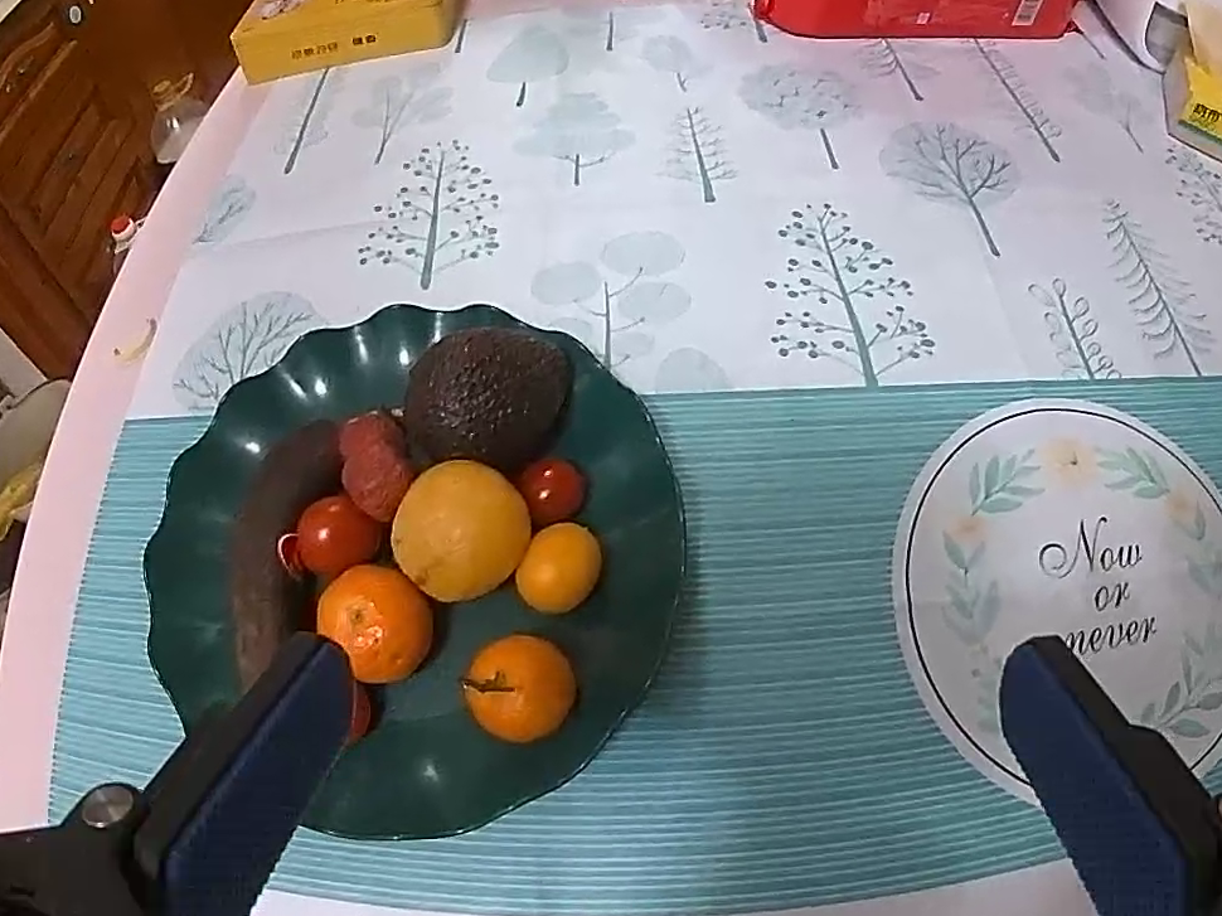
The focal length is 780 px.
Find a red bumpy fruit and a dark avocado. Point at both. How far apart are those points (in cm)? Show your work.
Red bumpy fruit: pixel (372, 468), depth ≈ 29.0 cm
Dark avocado: pixel (485, 396), depth ≈ 30.0 cm
Difference across the image ≈ 5.3 cm
Depth difference = 30.0 − 29.0 = 1.0 cm
Distance = √(difference across the image² + depth difference²) = √(5.3² + 1.0²) = 5.4 cm
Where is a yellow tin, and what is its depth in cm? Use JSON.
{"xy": [348, 14], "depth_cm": 49.9}
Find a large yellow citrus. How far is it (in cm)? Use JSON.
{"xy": [461, 529], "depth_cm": 27.1}
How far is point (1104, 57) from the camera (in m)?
0.549
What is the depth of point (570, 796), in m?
0.269
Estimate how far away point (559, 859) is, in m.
0.256
